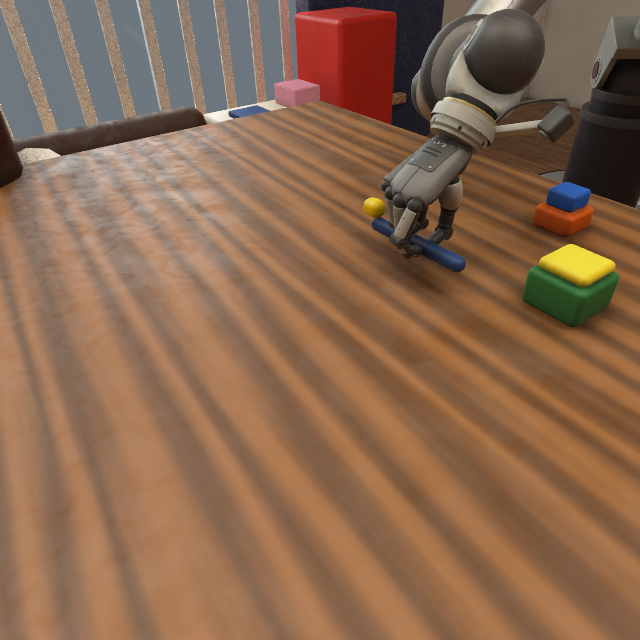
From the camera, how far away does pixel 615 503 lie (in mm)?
321

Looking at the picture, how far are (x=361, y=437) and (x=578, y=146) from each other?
3.182ft

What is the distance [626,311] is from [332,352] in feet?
0.941

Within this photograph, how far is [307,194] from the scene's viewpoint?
0.719m

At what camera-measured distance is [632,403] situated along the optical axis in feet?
1.271

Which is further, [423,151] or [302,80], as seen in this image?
[302,80]

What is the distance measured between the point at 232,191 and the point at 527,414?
524 mm

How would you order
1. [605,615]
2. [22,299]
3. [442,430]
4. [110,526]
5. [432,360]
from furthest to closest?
1. [22,299]
2. [432,360]
3. [442,430]
4. [110,526]
5. [605,615]

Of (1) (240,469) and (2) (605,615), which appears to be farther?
(1) (240,469)

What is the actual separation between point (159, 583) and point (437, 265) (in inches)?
16.03

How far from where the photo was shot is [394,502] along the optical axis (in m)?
0.326

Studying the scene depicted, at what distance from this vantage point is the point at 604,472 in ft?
1.114

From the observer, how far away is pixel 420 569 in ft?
0.957

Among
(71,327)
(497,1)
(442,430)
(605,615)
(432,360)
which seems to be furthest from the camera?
(497,1)

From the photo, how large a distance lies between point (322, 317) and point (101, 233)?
340mm

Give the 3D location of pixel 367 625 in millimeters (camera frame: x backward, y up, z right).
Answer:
(-269, -164, 25)

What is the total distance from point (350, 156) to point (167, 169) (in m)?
0.301

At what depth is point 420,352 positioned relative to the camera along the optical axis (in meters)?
0.442

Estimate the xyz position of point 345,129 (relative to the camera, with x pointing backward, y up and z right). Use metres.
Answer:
(-0.952, 0.362, 0.048)

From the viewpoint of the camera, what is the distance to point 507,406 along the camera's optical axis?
0.389 meters

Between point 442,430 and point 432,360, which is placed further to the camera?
point 432,360

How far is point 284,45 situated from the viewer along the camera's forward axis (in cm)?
259.5

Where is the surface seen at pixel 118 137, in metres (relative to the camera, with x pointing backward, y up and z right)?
(-1.598, 0.582, -0.643)
